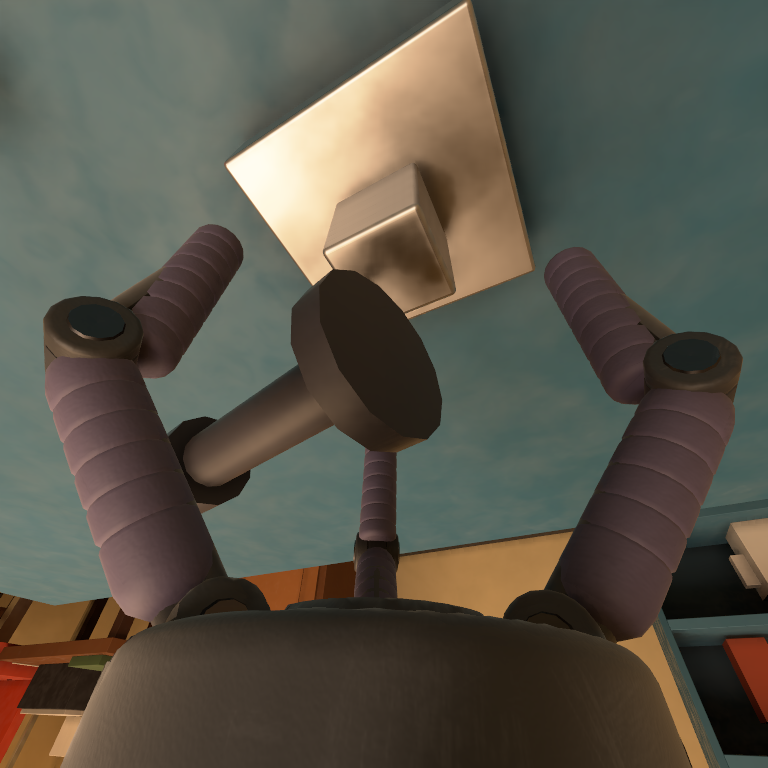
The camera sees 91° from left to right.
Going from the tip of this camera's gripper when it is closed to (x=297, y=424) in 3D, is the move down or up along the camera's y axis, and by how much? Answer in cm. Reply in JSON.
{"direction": "down", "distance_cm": 2.9}

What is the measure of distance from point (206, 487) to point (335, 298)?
0.307 feet

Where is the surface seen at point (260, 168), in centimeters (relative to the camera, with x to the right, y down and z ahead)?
(-4.8, -8.4, 14.5)

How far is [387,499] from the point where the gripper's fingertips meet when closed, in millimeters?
63

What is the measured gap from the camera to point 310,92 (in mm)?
150

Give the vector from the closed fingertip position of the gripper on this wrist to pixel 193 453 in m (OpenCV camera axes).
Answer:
(-0.070, 0.042, 0.005)

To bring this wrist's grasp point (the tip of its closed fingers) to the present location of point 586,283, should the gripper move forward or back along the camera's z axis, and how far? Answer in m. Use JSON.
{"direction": "back", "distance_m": 0.038}

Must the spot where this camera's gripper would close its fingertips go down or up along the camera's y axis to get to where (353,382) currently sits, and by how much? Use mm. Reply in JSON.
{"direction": "down", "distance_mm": 17}

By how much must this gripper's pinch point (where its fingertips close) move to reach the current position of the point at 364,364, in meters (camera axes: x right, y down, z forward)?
(-0.007, 0.013, -0.040)

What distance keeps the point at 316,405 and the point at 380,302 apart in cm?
3.6

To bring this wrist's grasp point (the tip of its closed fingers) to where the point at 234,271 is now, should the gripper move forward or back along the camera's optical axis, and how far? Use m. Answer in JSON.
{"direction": "back", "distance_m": 0.028}

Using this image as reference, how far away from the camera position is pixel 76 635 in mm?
2761

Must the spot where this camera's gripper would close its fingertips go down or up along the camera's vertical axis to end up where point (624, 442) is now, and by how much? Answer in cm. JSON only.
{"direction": "down", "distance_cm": 2.8}

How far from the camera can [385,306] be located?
114 millimetres

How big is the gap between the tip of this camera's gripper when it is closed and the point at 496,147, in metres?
0.081

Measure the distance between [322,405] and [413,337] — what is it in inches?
1.84

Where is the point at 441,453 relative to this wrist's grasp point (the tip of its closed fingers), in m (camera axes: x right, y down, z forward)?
(0.050, 0.080, 0.206)

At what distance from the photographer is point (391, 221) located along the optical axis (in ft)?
0.383

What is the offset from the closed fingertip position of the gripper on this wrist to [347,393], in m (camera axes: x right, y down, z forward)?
(-0.010, 0.019, -0.047)

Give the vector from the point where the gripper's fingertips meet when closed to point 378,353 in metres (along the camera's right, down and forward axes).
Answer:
(-0.003, 0.009, -0.032)
